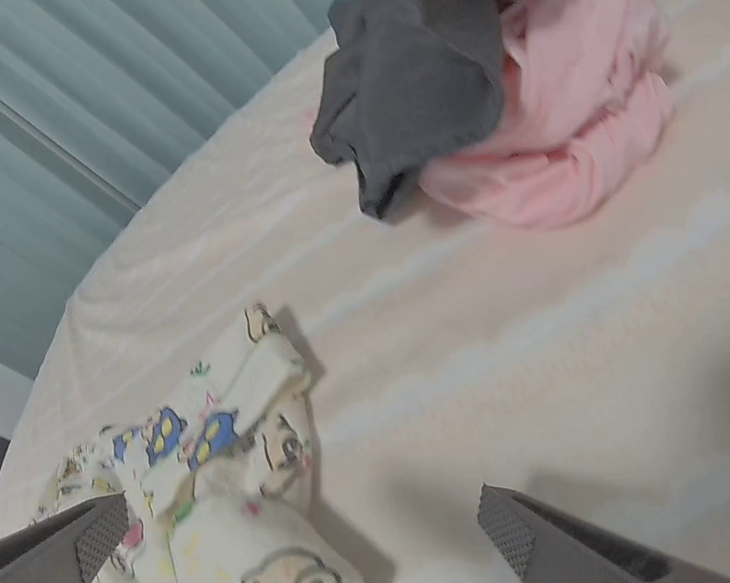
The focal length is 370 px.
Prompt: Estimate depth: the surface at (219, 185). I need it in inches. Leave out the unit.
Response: 22.1

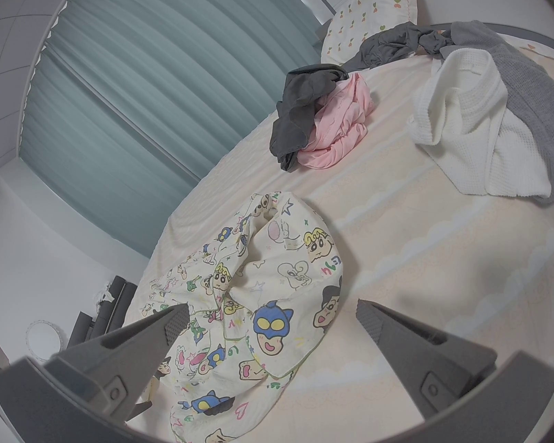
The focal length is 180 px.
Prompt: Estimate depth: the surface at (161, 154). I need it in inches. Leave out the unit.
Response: 54.2

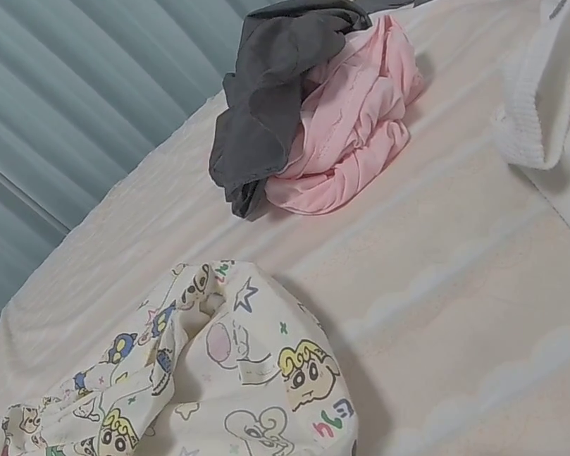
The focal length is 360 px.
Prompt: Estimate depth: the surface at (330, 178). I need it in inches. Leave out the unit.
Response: 12.6

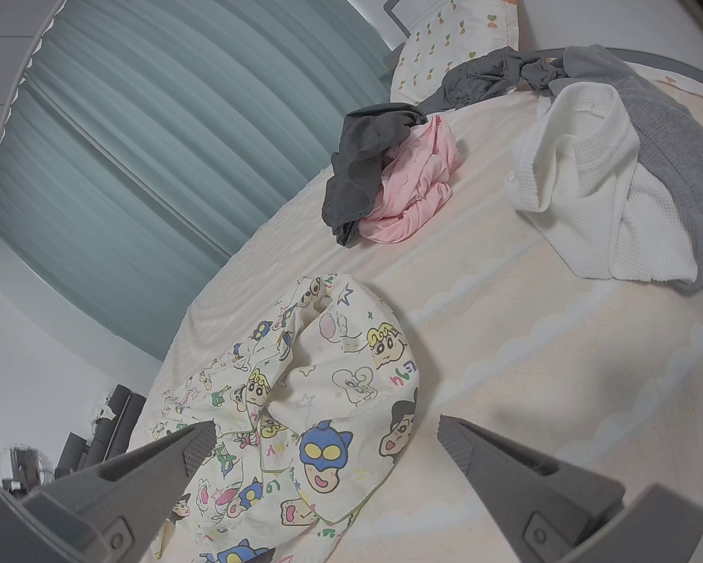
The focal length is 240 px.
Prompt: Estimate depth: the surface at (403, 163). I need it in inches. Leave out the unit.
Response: 12.1

